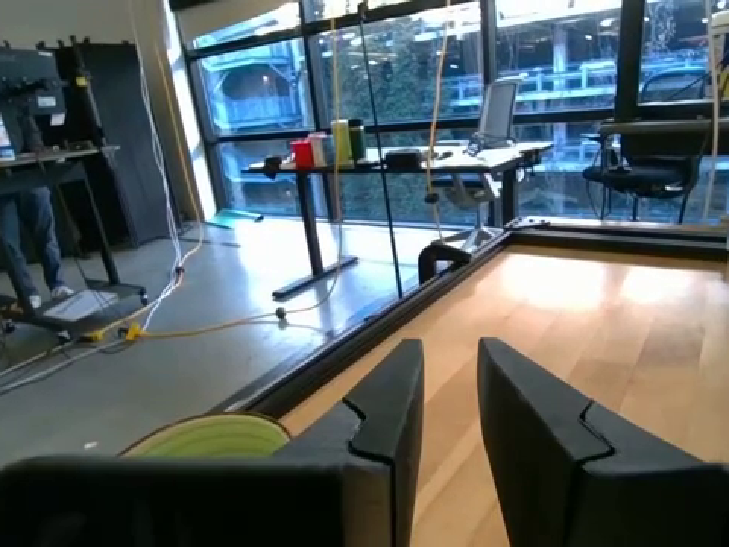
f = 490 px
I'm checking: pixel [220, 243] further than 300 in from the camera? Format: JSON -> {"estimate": false}
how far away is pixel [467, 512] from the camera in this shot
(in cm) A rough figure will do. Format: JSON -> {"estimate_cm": 29}
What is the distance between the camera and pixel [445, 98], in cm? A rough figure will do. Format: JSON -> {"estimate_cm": 310}
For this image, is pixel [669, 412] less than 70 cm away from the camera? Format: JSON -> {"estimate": true}
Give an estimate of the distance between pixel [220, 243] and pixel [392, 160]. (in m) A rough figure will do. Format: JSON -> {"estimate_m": 2.12}
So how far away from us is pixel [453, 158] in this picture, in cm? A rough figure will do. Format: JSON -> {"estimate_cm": 200}
